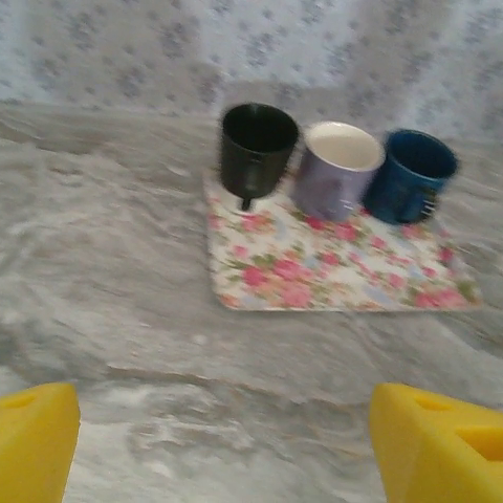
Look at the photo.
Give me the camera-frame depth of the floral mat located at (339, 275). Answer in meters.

The camera is 0.457 m from the floral mat located at (339, 275).

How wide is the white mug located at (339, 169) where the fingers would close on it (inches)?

It measures about 3.1 in.

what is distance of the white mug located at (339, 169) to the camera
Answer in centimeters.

It's roughly 43.2 cm from the lens.

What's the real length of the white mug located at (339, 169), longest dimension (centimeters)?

I'd say 11.4 cm.

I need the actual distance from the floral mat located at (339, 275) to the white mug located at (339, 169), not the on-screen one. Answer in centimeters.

Approximately 11.6 cm.

